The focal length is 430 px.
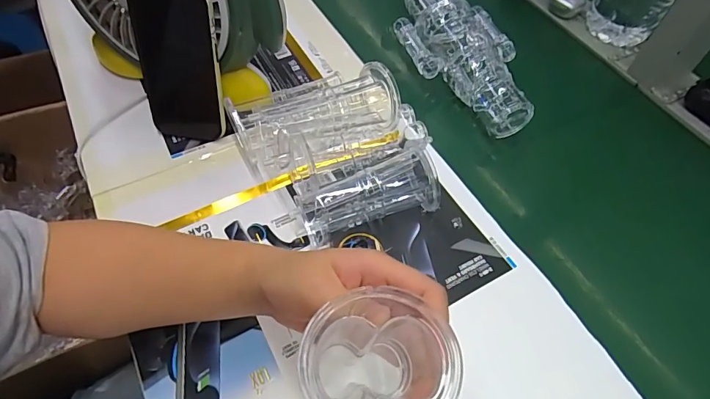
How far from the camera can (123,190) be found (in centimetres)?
43.2

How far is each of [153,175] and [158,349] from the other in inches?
7.10

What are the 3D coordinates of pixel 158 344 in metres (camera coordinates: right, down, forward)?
(-0.159, 0.117, 0.348)

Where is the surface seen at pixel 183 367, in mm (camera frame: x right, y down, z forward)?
(-135, 133, 342)

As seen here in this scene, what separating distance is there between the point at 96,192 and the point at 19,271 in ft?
0.456

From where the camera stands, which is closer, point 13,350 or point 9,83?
point 13,350

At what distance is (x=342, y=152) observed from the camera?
42.7cm

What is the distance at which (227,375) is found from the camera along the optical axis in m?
0.337

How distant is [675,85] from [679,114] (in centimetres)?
4.0

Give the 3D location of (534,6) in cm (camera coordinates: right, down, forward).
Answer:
(27.3, -29.3, 65.9)

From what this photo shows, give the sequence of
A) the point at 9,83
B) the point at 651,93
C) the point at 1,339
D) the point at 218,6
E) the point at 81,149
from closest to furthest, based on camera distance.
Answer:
1. the point at 1,339
2. the point at 218,6
3. the point at 81,149
4. the point at 651,93
5. the point at 9,83

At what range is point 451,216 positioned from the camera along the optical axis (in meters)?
0.424

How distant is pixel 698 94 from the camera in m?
0.528

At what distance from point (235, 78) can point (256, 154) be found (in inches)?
3.90

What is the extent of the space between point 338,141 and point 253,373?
22.3 cm

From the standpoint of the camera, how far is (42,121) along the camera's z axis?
0.675 m

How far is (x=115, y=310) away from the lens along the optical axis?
0.308m

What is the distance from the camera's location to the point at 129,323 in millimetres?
321

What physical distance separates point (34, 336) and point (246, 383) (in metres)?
0.155

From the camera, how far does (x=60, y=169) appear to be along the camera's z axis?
719mm

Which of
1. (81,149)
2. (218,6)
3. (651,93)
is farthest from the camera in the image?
(651,93)

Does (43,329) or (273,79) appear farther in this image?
(273,79)
